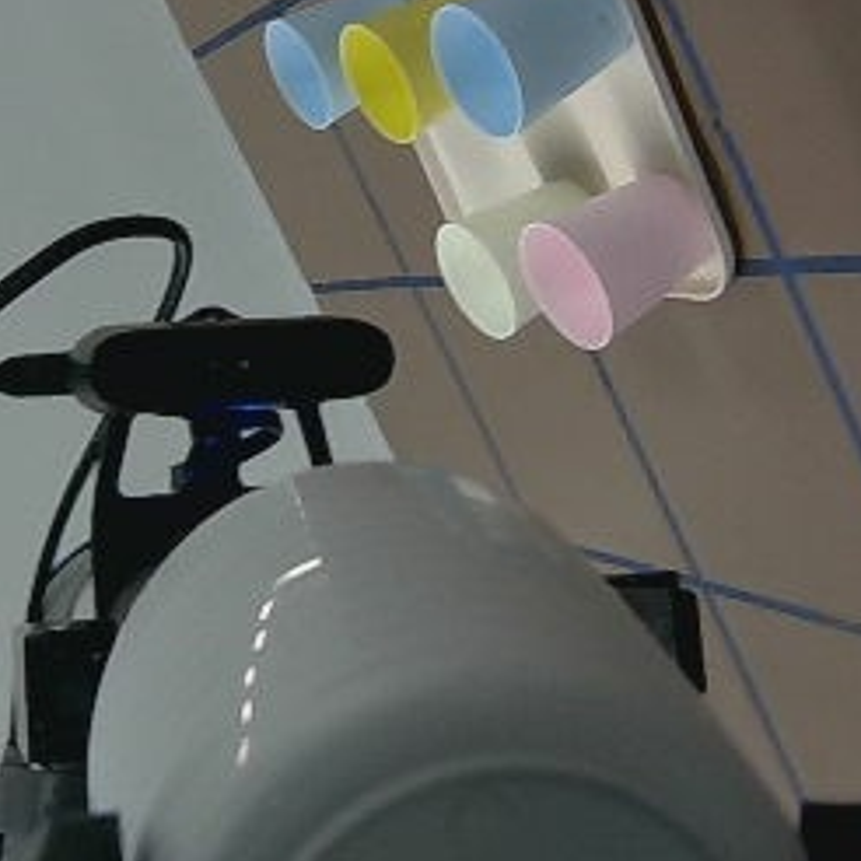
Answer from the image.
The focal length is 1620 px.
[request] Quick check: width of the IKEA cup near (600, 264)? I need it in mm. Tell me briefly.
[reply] For the IKEA cup near (600, 264), the width is 63 mm.
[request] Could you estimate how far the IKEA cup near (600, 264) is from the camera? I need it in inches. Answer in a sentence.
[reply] In this image, the depth of the IKEA cup near (600, 264) is roughly 32.9 in.
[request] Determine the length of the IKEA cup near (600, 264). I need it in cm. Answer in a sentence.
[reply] In the real world, the longest dimension of the IKEA cup near (600, 264) is about 9.9 cm.
